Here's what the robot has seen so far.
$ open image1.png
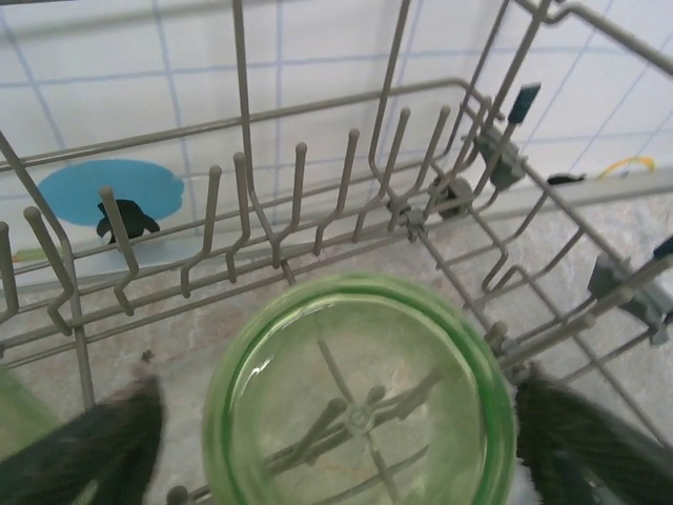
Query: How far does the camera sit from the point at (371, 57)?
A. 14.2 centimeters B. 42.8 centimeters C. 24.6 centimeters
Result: C. 24.6 centimeters
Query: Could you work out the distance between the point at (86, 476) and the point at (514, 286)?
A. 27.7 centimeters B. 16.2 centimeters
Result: A. 27.7 centimeters
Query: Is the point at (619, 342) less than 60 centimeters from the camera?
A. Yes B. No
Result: A. Yes
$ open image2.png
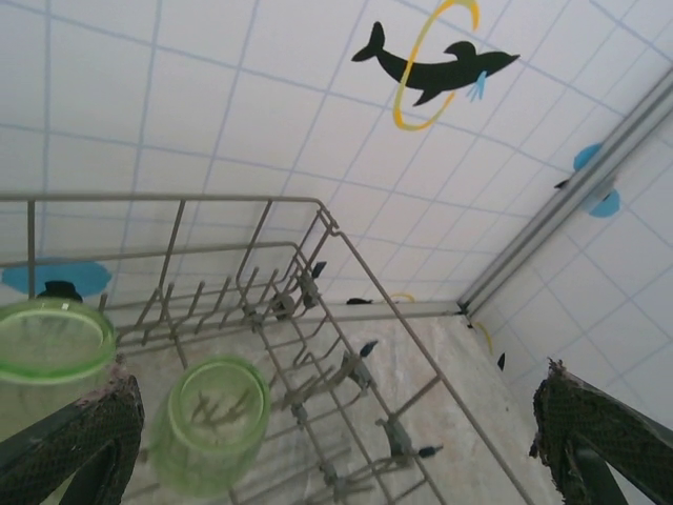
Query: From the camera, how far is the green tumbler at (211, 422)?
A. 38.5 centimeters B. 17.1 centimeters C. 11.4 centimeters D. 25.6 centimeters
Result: D. 25.6 centimeters
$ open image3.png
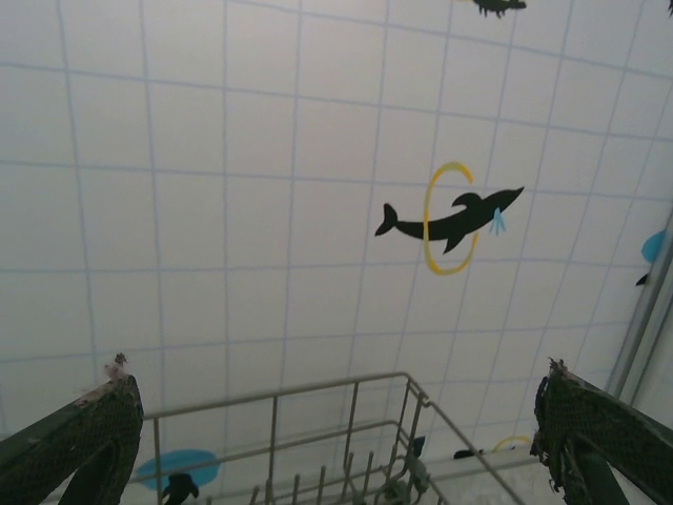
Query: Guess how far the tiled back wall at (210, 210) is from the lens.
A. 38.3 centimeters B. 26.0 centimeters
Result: A. 38.3 centimeters
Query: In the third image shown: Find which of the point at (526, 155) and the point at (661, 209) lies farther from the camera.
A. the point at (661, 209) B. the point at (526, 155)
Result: A. the point at (661, 209)
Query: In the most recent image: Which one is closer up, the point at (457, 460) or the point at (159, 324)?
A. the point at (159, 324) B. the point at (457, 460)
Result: A. the point at (159, 324)
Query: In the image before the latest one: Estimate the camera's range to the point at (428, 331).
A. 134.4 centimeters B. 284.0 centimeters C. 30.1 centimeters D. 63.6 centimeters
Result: D. 63.6 centimeters
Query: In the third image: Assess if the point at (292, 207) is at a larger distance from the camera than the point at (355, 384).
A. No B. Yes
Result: A. No
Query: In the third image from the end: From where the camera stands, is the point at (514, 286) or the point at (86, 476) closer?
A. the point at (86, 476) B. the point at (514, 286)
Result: A. the point at (86, 476)
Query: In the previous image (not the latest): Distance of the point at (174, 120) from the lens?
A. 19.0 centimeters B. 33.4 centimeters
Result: B. 33.4 centimeters
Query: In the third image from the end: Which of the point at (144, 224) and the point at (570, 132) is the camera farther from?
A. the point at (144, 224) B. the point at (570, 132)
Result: B. the point at (570, 132)
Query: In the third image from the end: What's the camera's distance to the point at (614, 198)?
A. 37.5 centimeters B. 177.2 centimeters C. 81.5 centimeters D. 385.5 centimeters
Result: A. 37.5 centimeters
